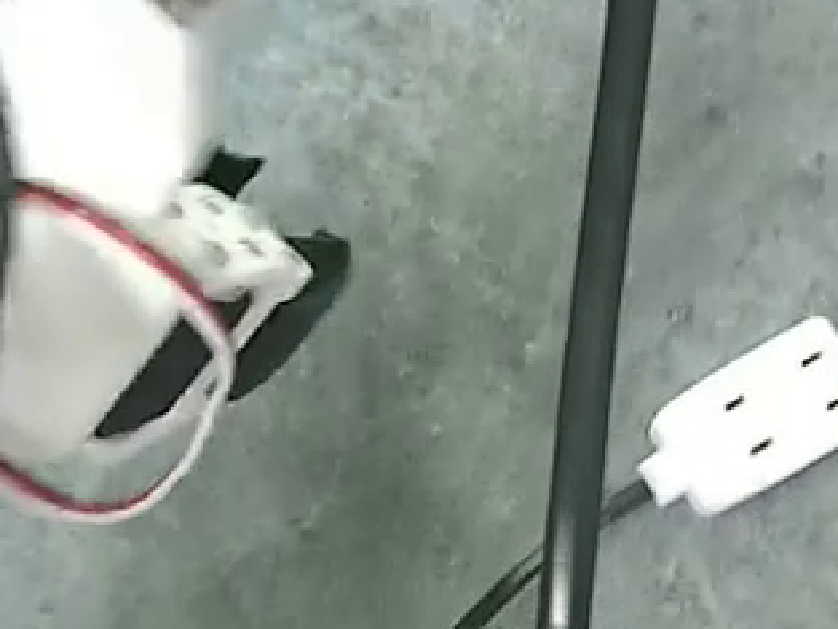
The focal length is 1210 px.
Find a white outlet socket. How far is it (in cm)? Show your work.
Position in the image: (761, 416)
Edges: (720, 370), (785, 481)
Apparent span = √((785 − 720)² + (481 − 370)²) = 129 px
Real span ≈ 3.0 cm
Depth = focal length × real span ÷ apparent span = 1210 × 3.0 ÷ 129 = 28.1 cm
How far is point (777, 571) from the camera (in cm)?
30.3
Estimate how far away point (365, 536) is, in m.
0.30
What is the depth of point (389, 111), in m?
0.30
